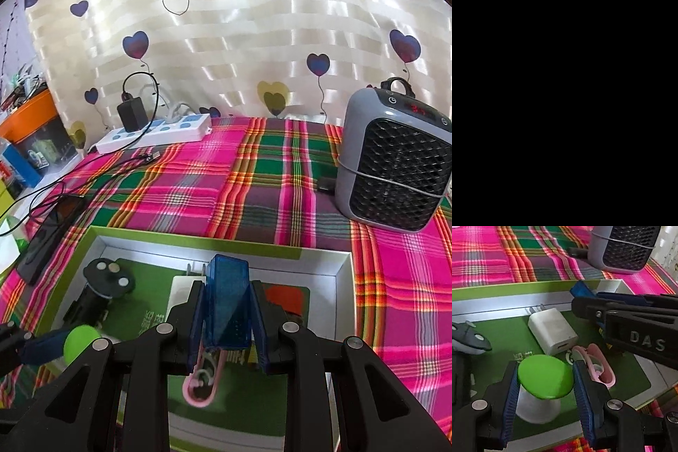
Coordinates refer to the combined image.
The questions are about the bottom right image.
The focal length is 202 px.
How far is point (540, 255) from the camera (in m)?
0.307
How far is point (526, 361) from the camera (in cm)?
11.4
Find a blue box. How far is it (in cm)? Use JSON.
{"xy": [581, 289], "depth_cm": 18.4}
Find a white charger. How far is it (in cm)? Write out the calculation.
Pixel: (553, 332)
Endpoints: (540, 311), (565, 351)
Size in the image = √((565 - 540)² + (351 - 311)²) = 47 px
Actual size ≈ 4.5 cm
Distance from the camera = focal length · actual size / size in the image = 202 · 4.5 / 47 = 19.3 cm
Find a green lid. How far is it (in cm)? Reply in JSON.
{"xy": [545, 381], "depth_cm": 10.7}
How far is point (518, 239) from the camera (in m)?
0.335
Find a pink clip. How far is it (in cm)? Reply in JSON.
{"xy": [596, 367], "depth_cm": 17.0}
